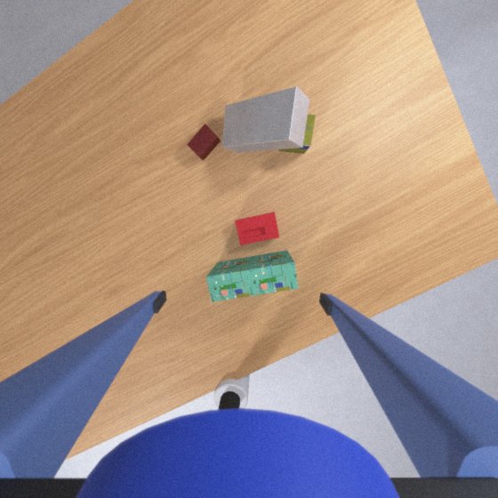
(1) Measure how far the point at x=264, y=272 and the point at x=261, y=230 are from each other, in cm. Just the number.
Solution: 11.8
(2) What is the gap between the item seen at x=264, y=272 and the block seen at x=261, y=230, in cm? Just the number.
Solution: 3.4
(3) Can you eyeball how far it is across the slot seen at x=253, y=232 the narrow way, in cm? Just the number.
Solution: 1.6
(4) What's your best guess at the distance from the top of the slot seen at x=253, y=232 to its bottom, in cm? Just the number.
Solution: 0.8
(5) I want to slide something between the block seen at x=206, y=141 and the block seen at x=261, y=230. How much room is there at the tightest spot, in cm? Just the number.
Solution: 14.8
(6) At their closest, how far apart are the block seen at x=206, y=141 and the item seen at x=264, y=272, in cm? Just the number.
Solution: 23.1
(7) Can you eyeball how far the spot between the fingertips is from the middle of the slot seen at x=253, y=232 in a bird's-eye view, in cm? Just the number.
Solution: 0.7
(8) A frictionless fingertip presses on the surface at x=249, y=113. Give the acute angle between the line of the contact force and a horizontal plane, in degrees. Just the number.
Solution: 53
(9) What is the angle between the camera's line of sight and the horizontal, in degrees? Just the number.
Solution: 79
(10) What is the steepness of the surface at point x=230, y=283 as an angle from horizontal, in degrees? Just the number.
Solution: 0
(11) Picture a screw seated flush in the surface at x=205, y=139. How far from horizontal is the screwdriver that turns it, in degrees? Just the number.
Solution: 90
